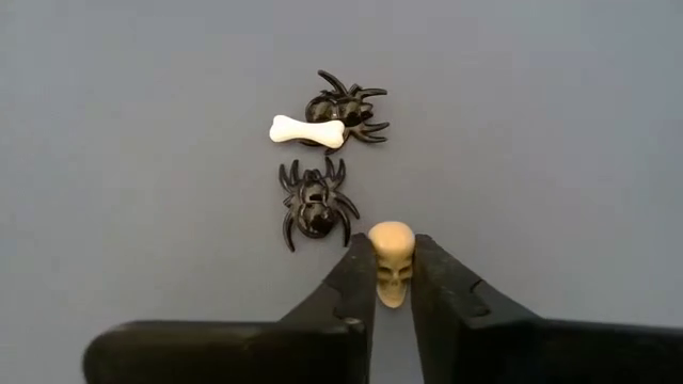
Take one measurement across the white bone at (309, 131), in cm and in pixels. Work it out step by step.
Real span ≈ 2.5 cm
Endpoints: (271, 127), (345, 135)
Apparent span = √((345 - 271)² + (135 - 127)²) = 74 px
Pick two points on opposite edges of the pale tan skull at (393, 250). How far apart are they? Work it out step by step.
Real span ≈ 2.5 cm
Endpoints: (389, 222), (402, 303)
Apparent span = √((402 - 389)² + (303 - 222)²) = 82 px
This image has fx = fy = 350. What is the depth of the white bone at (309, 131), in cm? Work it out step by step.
Distance = focal length · real span / apparent span = 350 · 2.5 / 74 = 11.8 cm
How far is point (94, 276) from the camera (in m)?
0.107
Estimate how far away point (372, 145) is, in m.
0.118
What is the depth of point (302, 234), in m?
0.111
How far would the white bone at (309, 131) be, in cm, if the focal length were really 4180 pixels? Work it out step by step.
Distance = focal length · real span / apparent span = 4180 · 2.5 / 74 = 141.2 cm
